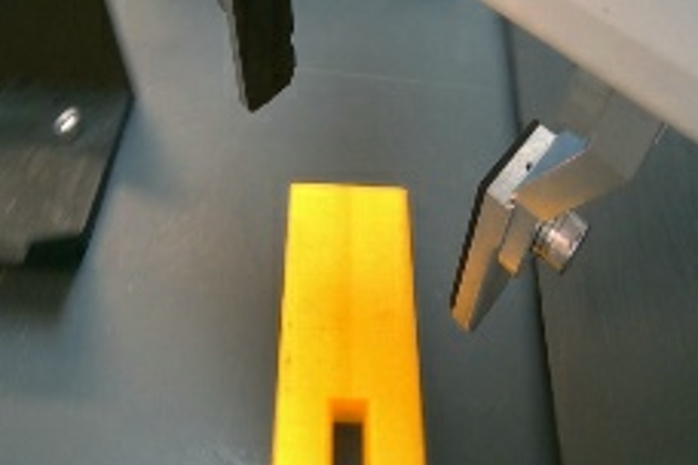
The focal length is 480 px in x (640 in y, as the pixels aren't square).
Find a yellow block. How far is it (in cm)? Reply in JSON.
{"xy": [350, 325], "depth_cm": 18.4}
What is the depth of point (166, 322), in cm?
20.4
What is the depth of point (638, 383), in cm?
16.5
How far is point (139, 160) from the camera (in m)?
0.241
